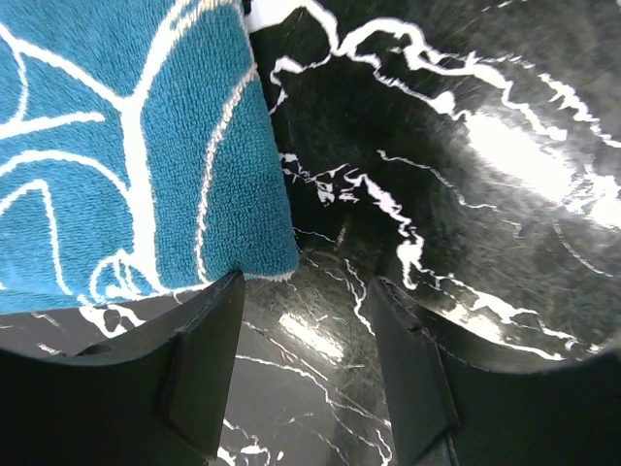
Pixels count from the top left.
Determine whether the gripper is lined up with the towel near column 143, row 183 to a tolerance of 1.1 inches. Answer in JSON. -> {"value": false}
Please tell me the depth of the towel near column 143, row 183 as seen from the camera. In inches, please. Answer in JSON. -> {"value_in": 5.6}
